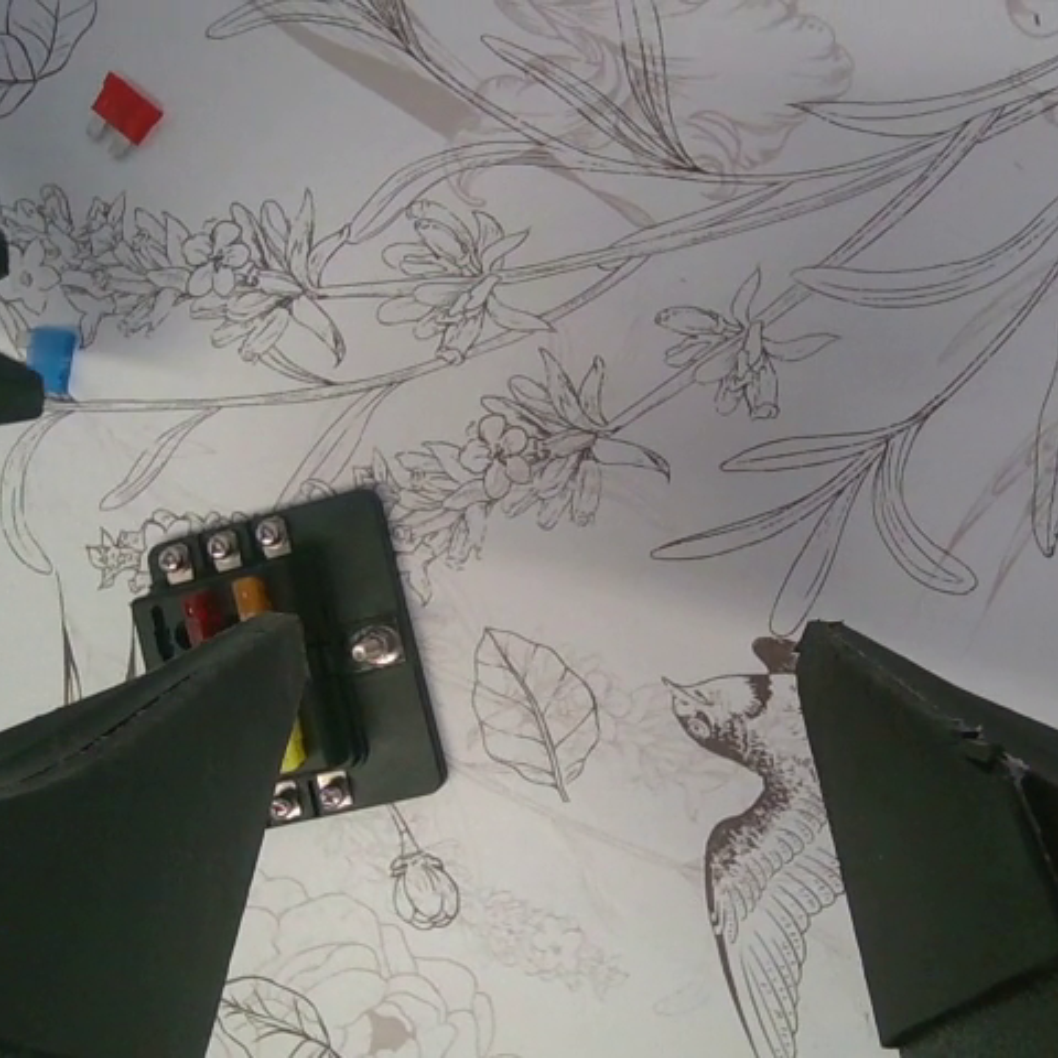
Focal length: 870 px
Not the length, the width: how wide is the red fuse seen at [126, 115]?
18 millimetres.
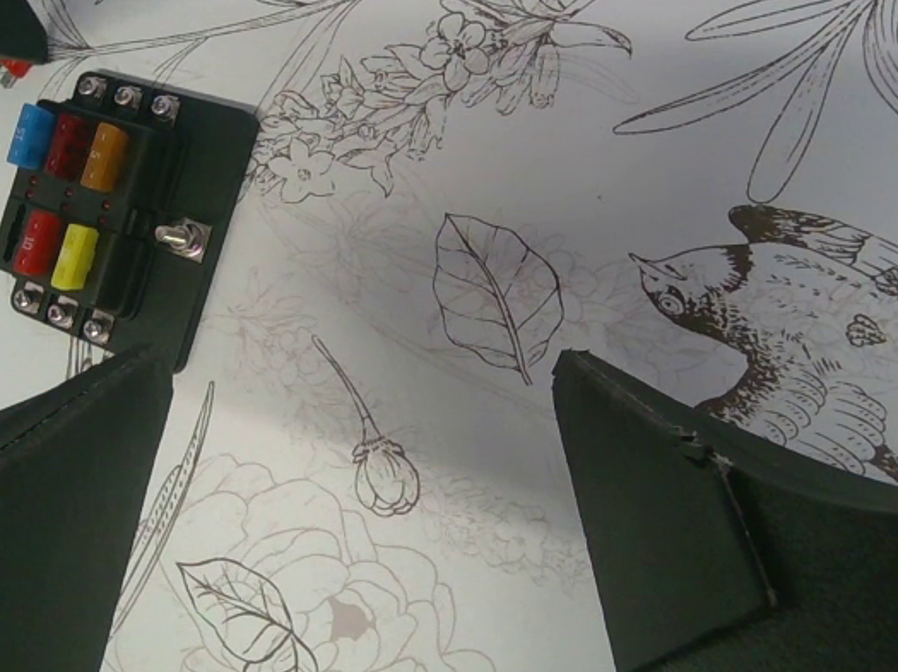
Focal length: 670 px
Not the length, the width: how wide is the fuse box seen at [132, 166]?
70 millimetres.
